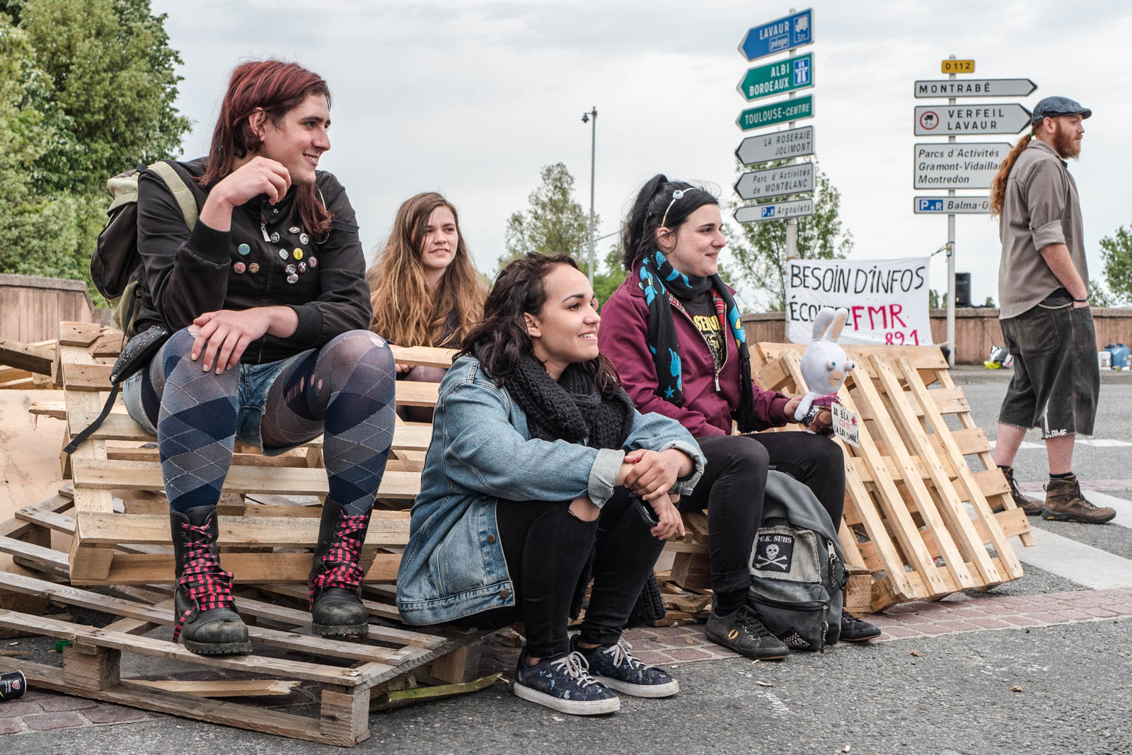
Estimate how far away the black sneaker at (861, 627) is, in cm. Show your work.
Edge pixels: (840, 632), (881, 632)
Actual size parallel to the image plane ≈ 14.1 cm
Size in the image = 881 - 840 = 41 px
Focal length ≈ 1090 px
Distance from the camera = focal length × actual size / size in the image = 1090 × 14.1 / 41 = 374.9 cm
